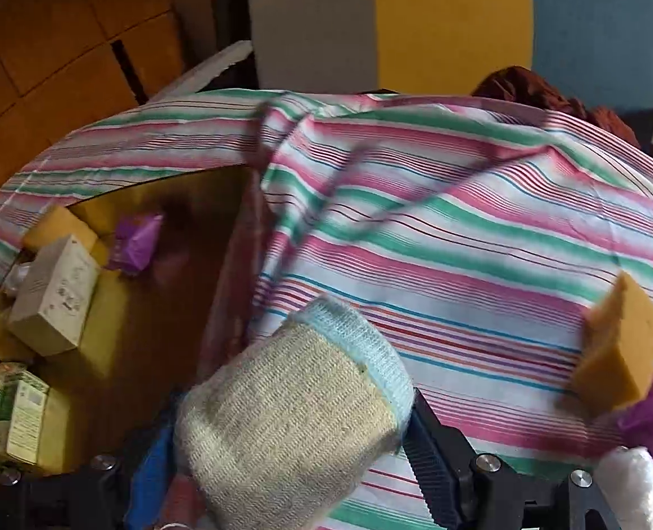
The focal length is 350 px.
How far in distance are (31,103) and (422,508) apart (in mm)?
1219

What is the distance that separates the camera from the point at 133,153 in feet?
1.461

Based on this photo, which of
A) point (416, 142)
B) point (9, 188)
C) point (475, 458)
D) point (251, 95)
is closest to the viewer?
point (475, 458)

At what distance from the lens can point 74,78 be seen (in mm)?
776

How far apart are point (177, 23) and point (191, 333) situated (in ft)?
4.734

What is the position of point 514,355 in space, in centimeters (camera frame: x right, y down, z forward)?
(12.2, 5.5, 19.4)

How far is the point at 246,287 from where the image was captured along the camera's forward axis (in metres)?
0.225

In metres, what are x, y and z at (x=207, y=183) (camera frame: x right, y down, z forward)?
(-0.098, -0.070, 0.273)

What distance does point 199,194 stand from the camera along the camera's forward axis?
0.925 ft

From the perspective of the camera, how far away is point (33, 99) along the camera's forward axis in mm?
667

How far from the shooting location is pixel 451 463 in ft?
0.230

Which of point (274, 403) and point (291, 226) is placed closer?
point (274, 403)

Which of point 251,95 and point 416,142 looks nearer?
point 416,142

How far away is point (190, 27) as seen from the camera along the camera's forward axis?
110.8cm

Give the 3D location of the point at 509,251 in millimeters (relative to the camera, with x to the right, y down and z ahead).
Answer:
(143, -13, 244)

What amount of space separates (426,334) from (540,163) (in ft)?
0.711

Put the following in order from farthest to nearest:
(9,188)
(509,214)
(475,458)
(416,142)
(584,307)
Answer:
(9,188), (416,142), (509,214), (584,307), (475,458)

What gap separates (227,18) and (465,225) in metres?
1.059

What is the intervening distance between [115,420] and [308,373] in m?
0.194

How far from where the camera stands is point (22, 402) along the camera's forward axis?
0.560ft

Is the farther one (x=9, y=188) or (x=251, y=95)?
(x=9, y=188)

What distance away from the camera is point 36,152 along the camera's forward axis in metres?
0.734

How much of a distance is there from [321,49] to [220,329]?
886mm
